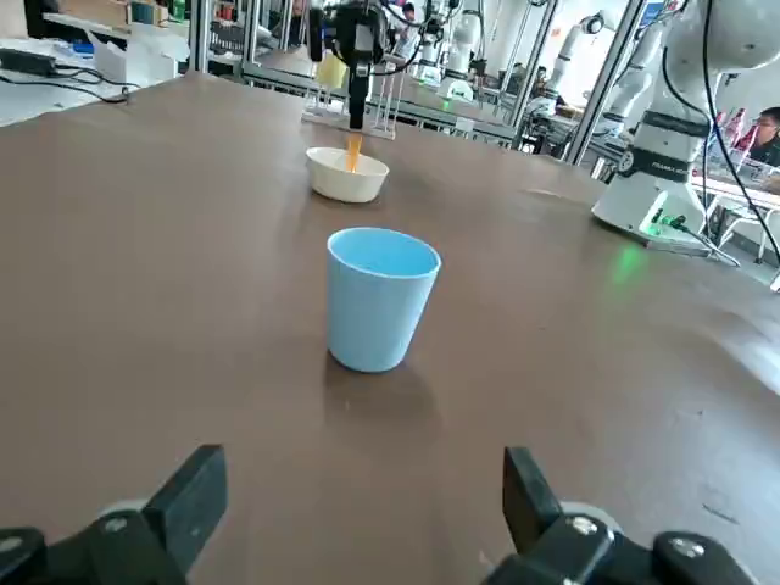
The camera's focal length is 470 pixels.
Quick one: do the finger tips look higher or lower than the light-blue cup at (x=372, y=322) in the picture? lower
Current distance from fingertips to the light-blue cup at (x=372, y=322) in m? 0.153m
